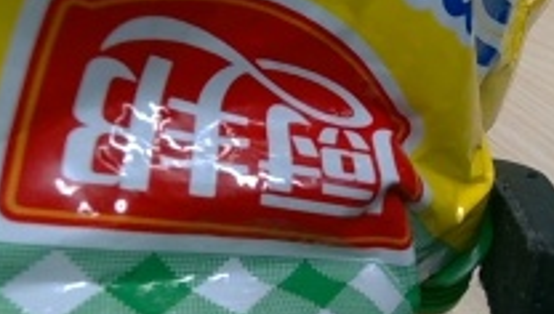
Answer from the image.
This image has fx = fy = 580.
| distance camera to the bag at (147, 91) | 64 mm. |
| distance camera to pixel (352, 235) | 69 mm. |
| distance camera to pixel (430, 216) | 79 mm. |
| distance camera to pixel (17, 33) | 60 mm. |
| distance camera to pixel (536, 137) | 280 mm. |
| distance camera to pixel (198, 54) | 66 mm. |
